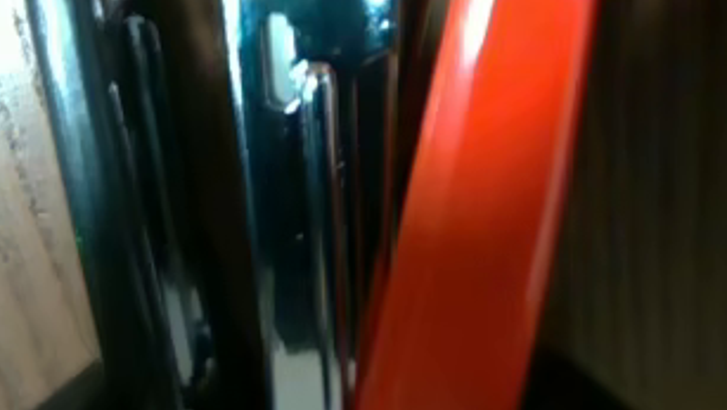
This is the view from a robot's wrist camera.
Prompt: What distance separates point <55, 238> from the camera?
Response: 3.4 in.

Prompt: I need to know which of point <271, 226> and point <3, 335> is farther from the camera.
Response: Point <3, 335>.

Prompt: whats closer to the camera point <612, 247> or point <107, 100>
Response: Point <107, 100>.

